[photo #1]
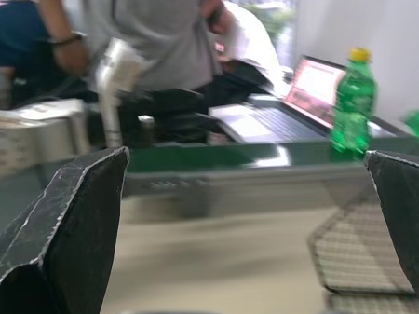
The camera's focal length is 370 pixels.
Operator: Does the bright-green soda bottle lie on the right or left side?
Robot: Right.
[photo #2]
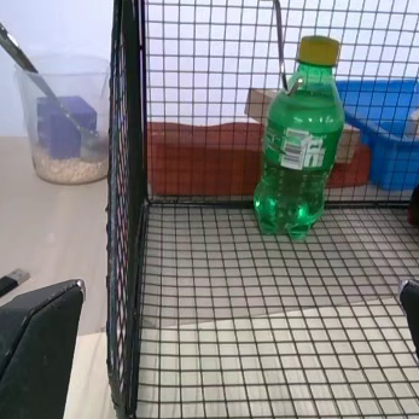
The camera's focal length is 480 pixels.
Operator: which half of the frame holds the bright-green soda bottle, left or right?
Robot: Right.
